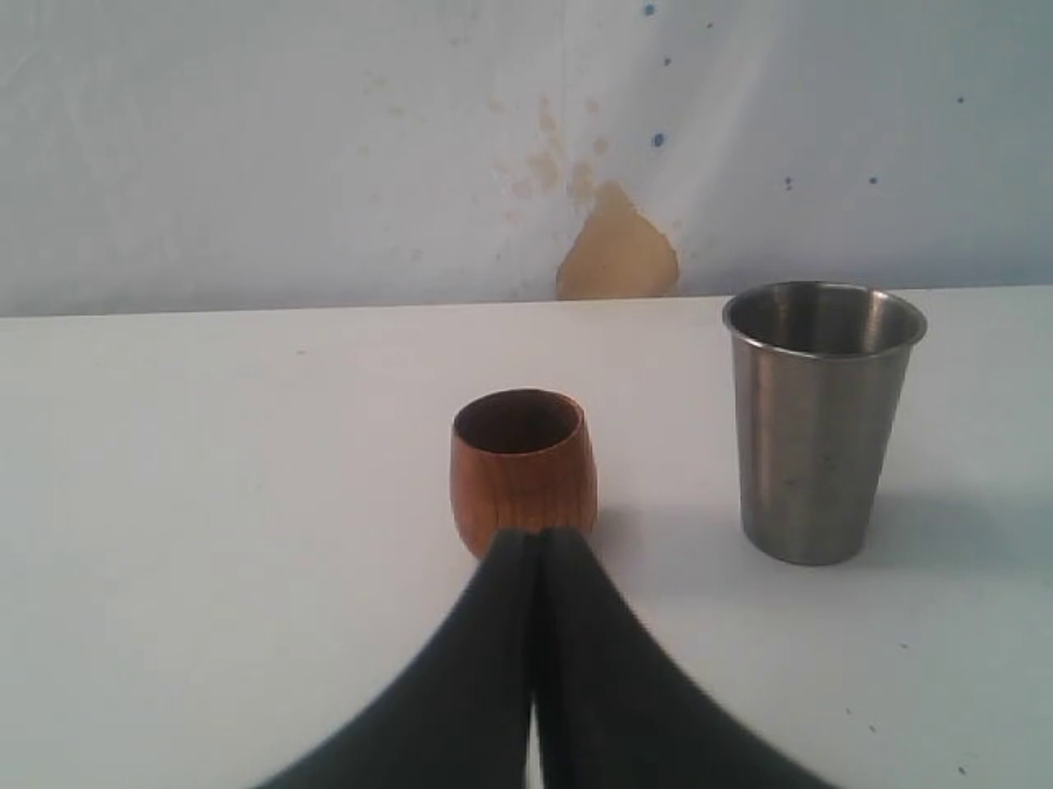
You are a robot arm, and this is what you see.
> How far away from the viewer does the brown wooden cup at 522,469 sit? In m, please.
0.383m
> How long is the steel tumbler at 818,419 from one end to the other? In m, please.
0.142m
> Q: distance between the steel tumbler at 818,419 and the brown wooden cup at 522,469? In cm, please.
13.5cm
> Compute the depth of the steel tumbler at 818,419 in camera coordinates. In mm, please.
357mm
